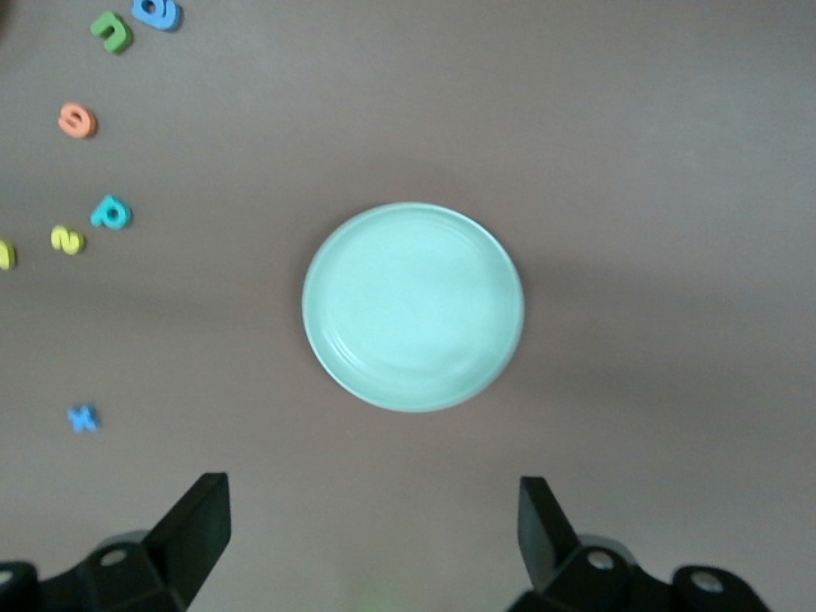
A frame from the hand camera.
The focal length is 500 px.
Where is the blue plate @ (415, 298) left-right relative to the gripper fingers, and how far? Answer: 0.017 m right
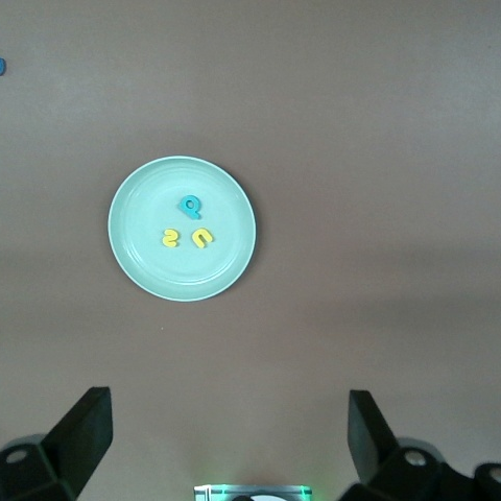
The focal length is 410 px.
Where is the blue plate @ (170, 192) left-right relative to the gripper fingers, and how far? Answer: 0.108 m left
